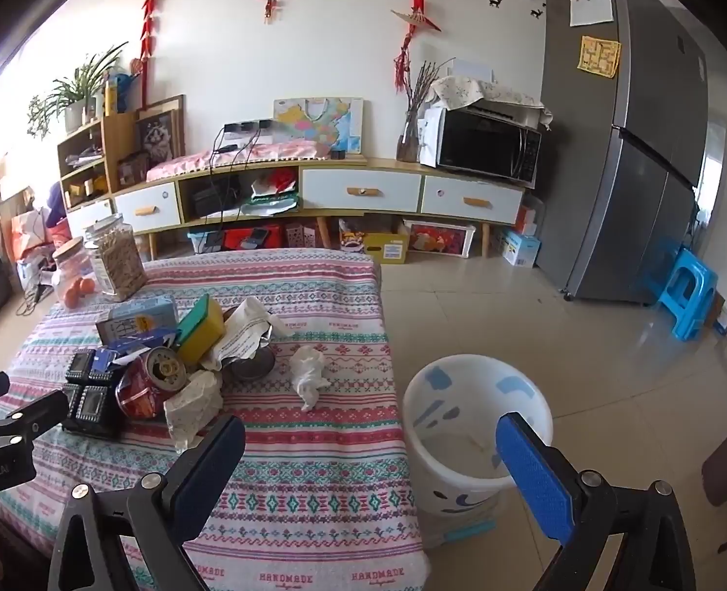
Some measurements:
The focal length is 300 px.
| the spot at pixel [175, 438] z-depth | 8.9 in |
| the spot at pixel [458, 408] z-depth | 16.8 in |
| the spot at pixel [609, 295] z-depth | 43.1 in |
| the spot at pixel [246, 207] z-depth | 43.6 in |
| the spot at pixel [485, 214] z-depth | 48.7 in |
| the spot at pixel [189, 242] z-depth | 54.1 in |
